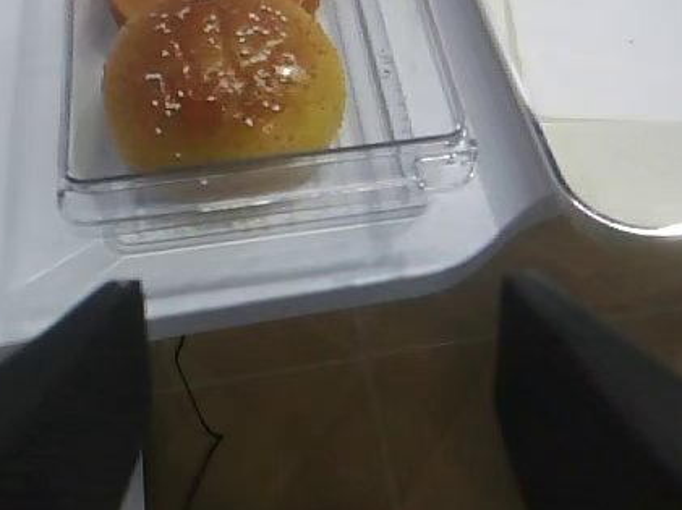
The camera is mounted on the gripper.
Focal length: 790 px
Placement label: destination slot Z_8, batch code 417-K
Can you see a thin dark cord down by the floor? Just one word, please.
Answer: Yes
Is the sesame bun at pixel (221, 73) nearer to the camera than point (187, 407), or the other way round?
Answer: the sesame bun at pixel (221, 73)
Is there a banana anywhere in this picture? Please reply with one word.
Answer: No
How far is the sesame bun at pixel (221, 73) to point (187, 407)?
Answer: roughly 38.0 inches
Tell me: point (109, 204) or point (292, 344), which is nearer the camera?
Answer: point (109, 204)
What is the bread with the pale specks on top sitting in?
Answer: It is sitting in a clear plastic container.
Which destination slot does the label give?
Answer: The label gives destination slot Z_8.
what is distance between point (109, 204) and point (629, 122)
Answer: roughly 8.1 inches
